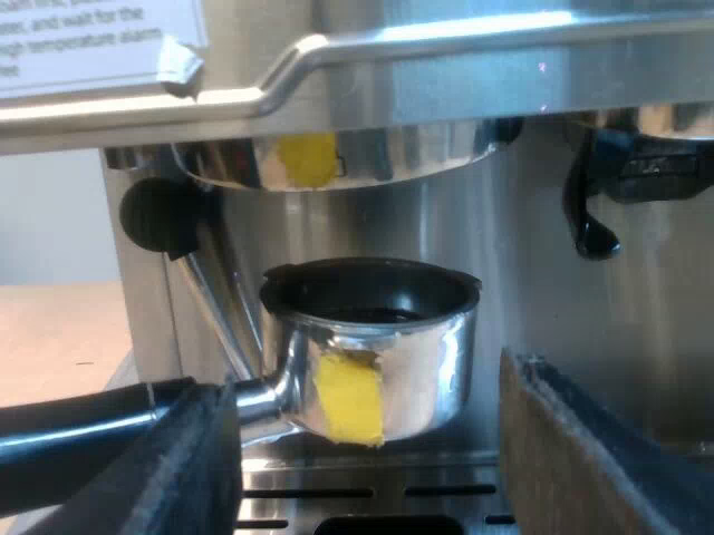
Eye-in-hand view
- Which object, the spot at pixel column 402, row 503 or the espresso machine located at column 469, row 78, has more distance to the camera?
- The spot at pixel column 402, row 503
- Kindly provide the distance between the espresso machine located at column 469, row 78 and the spot at pixel column 428, row 48. No need to be exact.
- 9 mm
- depth of the spot at pixel column 355, row 250
No need to be exact.
- 271 mm
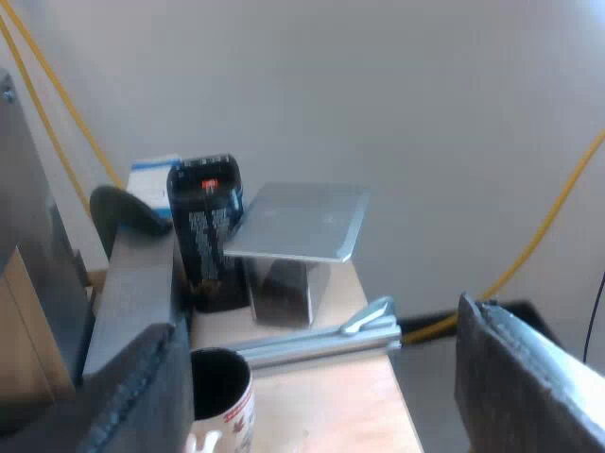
- Which object, the mug located at column 232, row 411 or the black can located at column 205, row 236, has more distance to the camera?
- The black can
- Kindly provide the distance between the spot at pixel column 528, row 339 and the spot at pixel column 588, row 119. No need to be exact.
- 1351 mm
- depth of the small metal stand located at column 299, row 226
No need to be exact.
- 639 mm
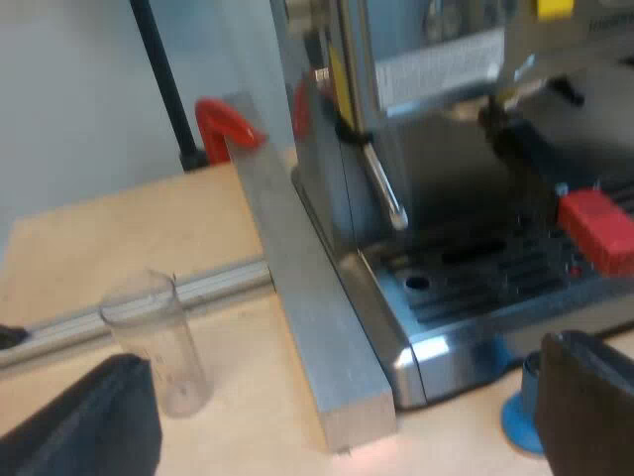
- Which object, the handle located at column 594, row 230 or the metal bar located at column 308, row 317, has more distance to the camera?
- The metal bar
- Kindly provide the distance between the drip tray located at column 475, row 284 and the metal bar located at column 308, row 317. No need to be exact.
- 130 mm
- depth of the drip tray located at column 475, row 284
No need to be exact.
- 452 mm
